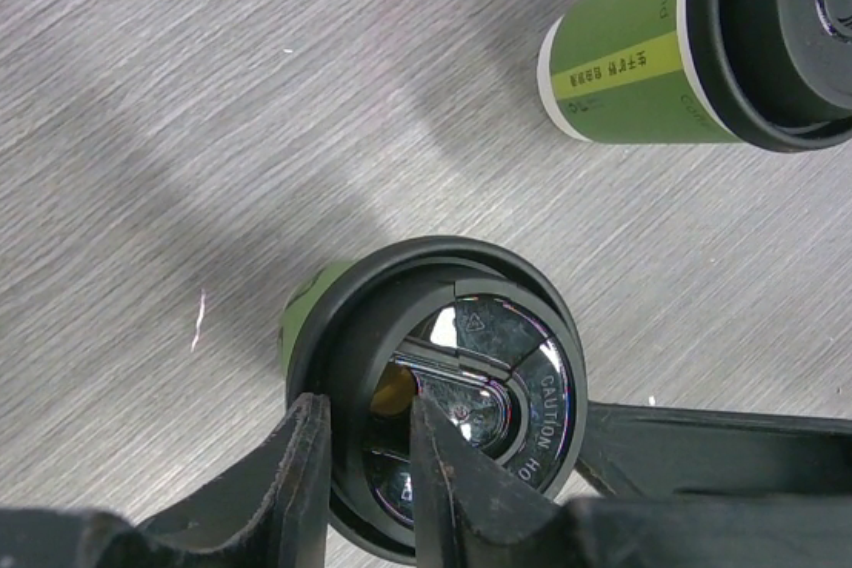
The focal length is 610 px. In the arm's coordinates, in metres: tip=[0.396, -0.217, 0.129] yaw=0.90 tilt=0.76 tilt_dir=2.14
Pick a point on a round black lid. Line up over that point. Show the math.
Round black lid: pixel (795, 16)
Where the gripper would land: (367, 408)
Error right in the picture ≈ 0.118 m
Error up in the picture ≈ 0.100 m
Picture right, in the arm's axes = (cos(yaw), sin(yaw)) = (cos(0.90), sin(0.90)) = (0.622, 0.783)
Picture up, in the arm's axes = (-sin(yaw), cos(yaw)) = (-0.783, 0.622)
Move = error right · picture right + error up · picture up = 0.118 · (0.622, 0.783) + 0.100 · (-0.783, 0.622) = (-0.005, 0.155) m
Goal = tip + move = (0.396, -0.217) + (-0.005, 0.155) = (0.391, -0.062) m
Distance to move = √((-0.005)² + 0.155²) = 0.155 m
Already lined up (within 0.02 m)? 0.155 ≥ 0.02, so no
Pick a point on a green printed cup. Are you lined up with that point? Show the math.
Green printed cup: pixel (682, 53)
Where the gripper would land: (367, 408)
Error right in the picture ≈ 0.106 m
Error up in the picture ≈ 0.097 m
Picture right, in the arm's axes = (cos(yaw), sin(yaw)) = (cos(0.90), sin(0.90)) = (0.622, 0.783)
Picture up, in the arm's axes = (-sin(yaw), cos(yaw)) = (-0.783, 0.622)
Move = error right · picture right + error up · picture up = 0.106 · (0.622, 0.783) + 0.097 · (-0.783, 0.622) = (-0.010, 0.143) m
Goal = tip + move = (0.396, -0.217) + (-0.010, 0.143) = (0.386, -0.074) m
Distance to move = √((-0.010)² + 0.143²) = 0.143 m
Lined up (within 0.02 m)? 0.143 ≥ 0.02, so no
